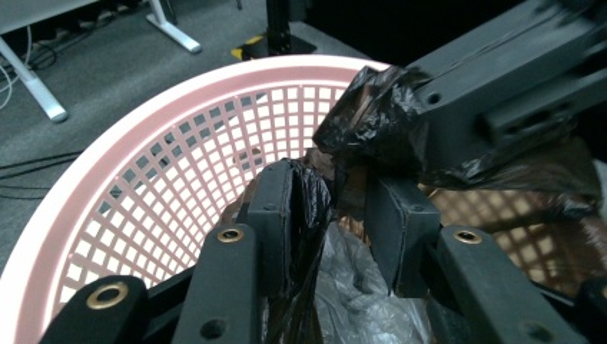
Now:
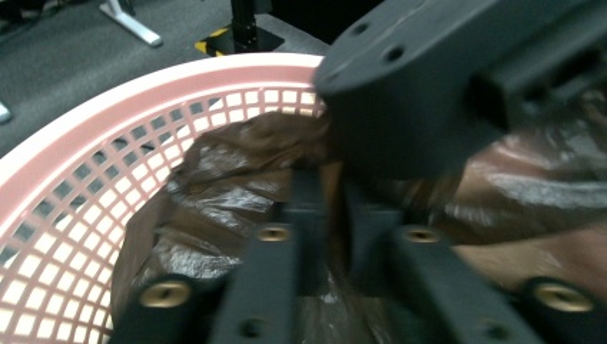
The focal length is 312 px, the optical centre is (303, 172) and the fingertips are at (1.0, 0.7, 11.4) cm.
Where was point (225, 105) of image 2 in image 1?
[270, 99]
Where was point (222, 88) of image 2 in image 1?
[267, 84]
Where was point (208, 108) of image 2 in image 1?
[255, 101]
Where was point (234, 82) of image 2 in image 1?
[277, 80]
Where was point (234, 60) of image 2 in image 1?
[278, 61]
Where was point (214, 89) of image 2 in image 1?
[260, 85]
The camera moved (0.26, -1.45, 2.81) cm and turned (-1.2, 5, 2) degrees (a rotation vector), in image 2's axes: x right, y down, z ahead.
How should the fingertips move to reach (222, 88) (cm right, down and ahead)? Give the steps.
Same point in image 1: (267, 84)
Lens distortion: small, but the shift is too small to rely on once the turn is undone
Estimated depth ≈ 19.3 cm
Right of the camera = (x − centre x) × depth ÷ focal length = (222 − 303) × 19.3 ÷ 312 = -5.0 cm
Down from the camera = (y − centre y) × depth ÷ focal length = (88 − 172) × 19.3 ÷ 312 = -5.2 cm
Offset = (right, down, depth) − fingertips = (-5.0, -5.2, 19.3) − (1.0, 0.7, 11.4) = (-6.0, -5.9, 7.9) cm
Between the fingers? no
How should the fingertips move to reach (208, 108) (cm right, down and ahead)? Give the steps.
Same point in image 1: (255, 101)
Lens distortion: small
Without the rotation = (255, 101) rotated by (1.2, -5, -2) degrees = (224, 95)
Parallax in x = 224 − 208 = 16 px
Pixels from centre = 224 − 303 = -79 px
Depth = (focal length × move right − pixels from centre × move ahead) ÷ parallax = (312 × 0.26 − (-79) × 2.81) ÷ 16 = (81.12 − (-221.99)) ÷ 16 = 303.11 ÷ 16 = 18.9 cm
Right of the camera = (x − centre x) × depth ÷ focal length = (208 − 303) × 18.9 ÷ 312 = -5.8 cm
Down from the camera = (y − centre y) × depth ÷ focal length = (108 − 172) × 18.9 ÷ 312 = -3.9 cm
Offset = (right, down, depth) − fingertips = (-5.8, -3.9, 18.9) − (1.0, 0.7, 11.4) = (-6.8, -4.6, 7.5) cm
Between the fingers? no
